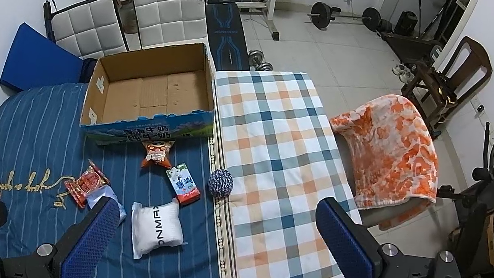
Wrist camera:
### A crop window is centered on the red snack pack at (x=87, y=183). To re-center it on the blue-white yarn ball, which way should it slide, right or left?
right

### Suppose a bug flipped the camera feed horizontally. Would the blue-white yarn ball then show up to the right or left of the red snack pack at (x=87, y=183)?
left

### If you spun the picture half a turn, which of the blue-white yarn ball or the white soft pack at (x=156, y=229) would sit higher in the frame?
the white soft pack

